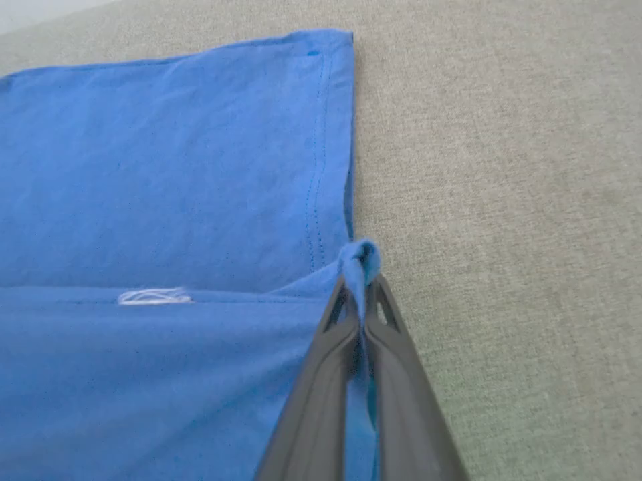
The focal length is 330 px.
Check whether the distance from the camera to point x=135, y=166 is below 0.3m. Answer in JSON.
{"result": true}

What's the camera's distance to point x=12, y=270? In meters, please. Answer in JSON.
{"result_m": 0.164}

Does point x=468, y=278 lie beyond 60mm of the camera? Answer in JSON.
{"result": true}

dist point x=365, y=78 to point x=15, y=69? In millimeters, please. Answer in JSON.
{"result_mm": 252}

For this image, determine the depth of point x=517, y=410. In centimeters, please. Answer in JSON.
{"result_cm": 11.2}

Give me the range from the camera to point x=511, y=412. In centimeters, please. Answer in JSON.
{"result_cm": 11.2}

